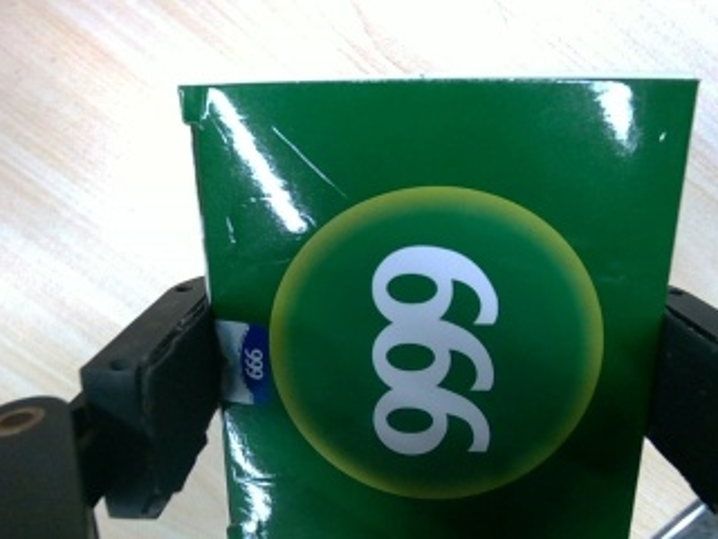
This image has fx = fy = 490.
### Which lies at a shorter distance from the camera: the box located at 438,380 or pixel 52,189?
The box located at 438,380 is the nearer one.

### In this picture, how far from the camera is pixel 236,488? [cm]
I'd say 8.3 centimeters.

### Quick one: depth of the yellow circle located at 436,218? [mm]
It's 70 millimeters away.

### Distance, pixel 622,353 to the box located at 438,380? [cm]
Estimated: 2.9 centimeters.

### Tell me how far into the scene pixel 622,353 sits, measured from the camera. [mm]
Looks like 74 millimeters.

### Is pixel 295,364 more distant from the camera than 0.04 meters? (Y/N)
Y

